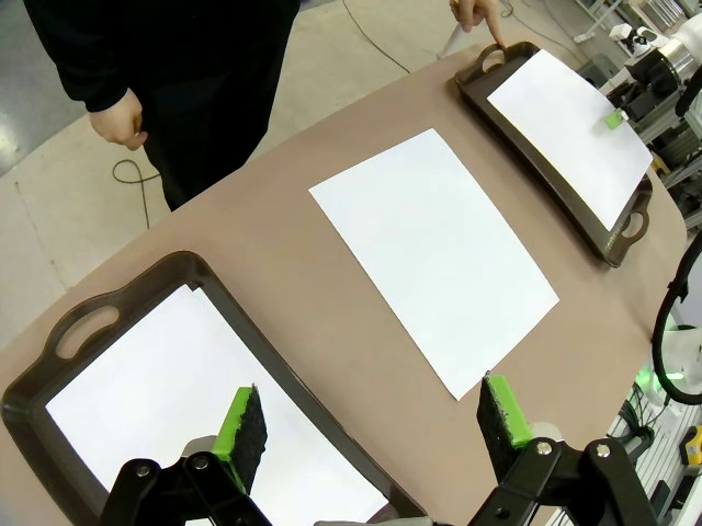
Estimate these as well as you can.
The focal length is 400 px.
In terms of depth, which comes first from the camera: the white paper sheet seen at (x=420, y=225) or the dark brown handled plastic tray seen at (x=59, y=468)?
the dark brown handled plastic tray

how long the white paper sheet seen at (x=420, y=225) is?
29.2 centimetres

